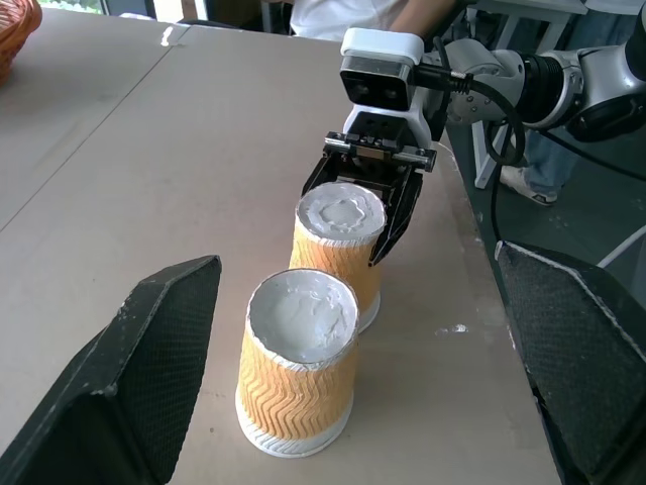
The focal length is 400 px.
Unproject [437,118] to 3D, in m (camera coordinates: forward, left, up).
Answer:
(0.293, -0.084, 0.093)

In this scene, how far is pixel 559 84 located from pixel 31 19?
569 mm

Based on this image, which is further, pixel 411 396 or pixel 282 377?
pixel 411 396

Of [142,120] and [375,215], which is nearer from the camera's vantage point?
[375,215]

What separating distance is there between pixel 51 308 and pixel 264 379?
0.178 metres

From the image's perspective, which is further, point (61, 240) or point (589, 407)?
point (61, 240)

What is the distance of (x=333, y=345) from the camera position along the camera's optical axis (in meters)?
0.176

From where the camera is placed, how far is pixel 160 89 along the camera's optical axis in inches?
19.14

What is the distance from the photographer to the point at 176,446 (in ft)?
0.239

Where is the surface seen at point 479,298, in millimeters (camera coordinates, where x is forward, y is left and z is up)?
(305, -120, -42)

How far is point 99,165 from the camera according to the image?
37.2cm

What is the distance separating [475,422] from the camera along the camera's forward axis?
23.9cm

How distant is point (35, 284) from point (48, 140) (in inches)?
7.78

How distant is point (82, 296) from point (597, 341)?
0.299 meters

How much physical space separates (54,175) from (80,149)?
1.68 inches

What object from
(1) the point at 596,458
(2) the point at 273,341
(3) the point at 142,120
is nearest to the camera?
(1) the point at 596,458

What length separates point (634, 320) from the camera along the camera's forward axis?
62mm

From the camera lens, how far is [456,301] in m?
0.301

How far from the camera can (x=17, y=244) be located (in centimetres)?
29.9

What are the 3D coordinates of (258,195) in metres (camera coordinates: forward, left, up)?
(0.361, 0.059, 0.044)

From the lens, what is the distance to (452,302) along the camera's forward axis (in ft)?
0.984

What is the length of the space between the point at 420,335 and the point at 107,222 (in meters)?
0.262

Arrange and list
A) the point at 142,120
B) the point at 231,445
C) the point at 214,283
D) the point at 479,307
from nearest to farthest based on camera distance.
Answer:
1. the point at 214,283
2. the point at 231,445
3. the point at 479,307
4. the point at 142,120
